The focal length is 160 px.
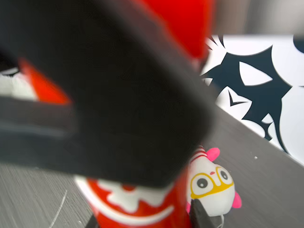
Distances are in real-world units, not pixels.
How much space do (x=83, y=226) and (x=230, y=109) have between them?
59.7 centimetres

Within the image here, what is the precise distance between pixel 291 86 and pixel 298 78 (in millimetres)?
25

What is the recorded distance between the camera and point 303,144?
510 mm

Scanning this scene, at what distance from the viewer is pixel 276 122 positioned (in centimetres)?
54.1

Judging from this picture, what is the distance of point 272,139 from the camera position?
1.857 ft

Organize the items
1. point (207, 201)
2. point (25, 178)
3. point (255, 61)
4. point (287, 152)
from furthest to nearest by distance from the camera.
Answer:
point (287, 152) → point (255, 61) → point (25, 178) → point (207, 201)

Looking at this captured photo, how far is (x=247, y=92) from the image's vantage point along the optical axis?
567 millimetres

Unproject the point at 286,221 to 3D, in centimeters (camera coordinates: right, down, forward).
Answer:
(33.4, 25.0, 38.6)

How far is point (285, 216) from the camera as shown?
15.53 inches

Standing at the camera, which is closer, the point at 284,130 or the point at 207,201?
the point at 207,201

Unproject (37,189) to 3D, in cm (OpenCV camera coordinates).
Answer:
(-25.1, 15.5, 34.5)

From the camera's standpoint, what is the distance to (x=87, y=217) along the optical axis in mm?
326

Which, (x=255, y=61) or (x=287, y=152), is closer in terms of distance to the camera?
(x=255, y=61)

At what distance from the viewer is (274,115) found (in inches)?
21.14

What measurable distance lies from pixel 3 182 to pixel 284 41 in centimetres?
78.0

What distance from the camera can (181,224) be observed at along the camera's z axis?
66 mm

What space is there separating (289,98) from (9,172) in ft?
2.56
